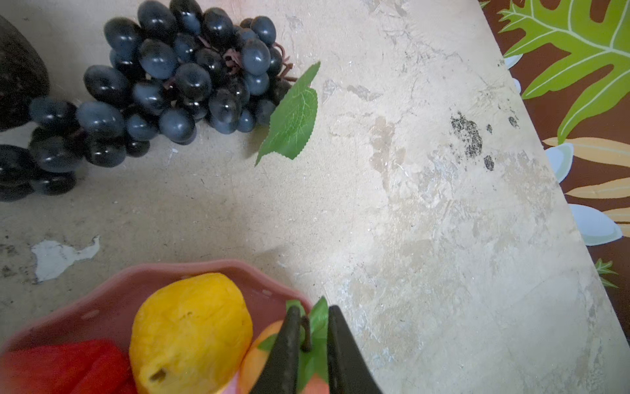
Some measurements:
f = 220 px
Which sits closer to the camera, the point at (371, 279) or the point at (554, 306), in this frame? Reply in plain English.
the point at (371, 279)
What's the distance from my viewpoint to the point at (308, 167) (centimeters)? Reply in plain English.
The camera is 19.3 cm from the point at (308, 167).
How much is the distance from the point at (326, 60) to the point at (456, 232) (centimeters)? Reply in plain English.
About 21.7 cm.
Does the point at (385, 187) appear closer to the camera than the point at (111, 113) in this picture? (yes/no)
no
Give me the depth of the point at (456, 232). I need it in centimeters. Reply in plain English.
Close to 23.7 cm.
how far away is the point at (326, 60) from the camera in this shot
I need it in centimeters. Reply in plain English.
About 22.4 cm.
